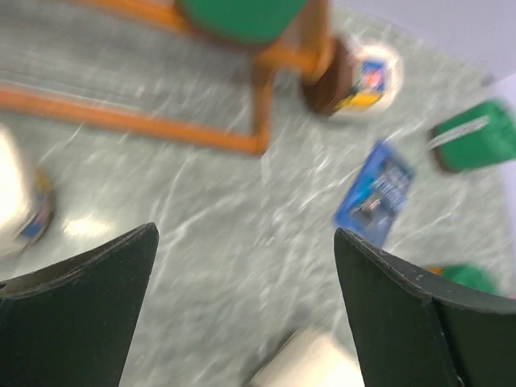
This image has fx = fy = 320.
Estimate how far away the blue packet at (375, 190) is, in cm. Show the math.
Actual span ≈ 9.3 cm
Endpoints: (354, 179), (404, 206)
Span in pixels = sqrt((404 - 354)^2 + (206 - 179)^2) = 57 px
Depth = focal length * actual span / span in pixels = 320 * 9.3 / 57 = 52.2 cm
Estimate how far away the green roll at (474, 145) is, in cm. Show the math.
Actual span ≈ 10.5 cm
Endpoints: (465, 111), (481, 167)
Span in pixels = sqrt((481 - 465)^2 + (167 - 111)^2) = 58 px
Depth = focal length * actual span / span in pixels = 320 * 10.5 / 58 = 57.9 cm
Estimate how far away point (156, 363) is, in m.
0.346
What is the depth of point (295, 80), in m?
0.510
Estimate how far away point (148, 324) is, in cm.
35.1
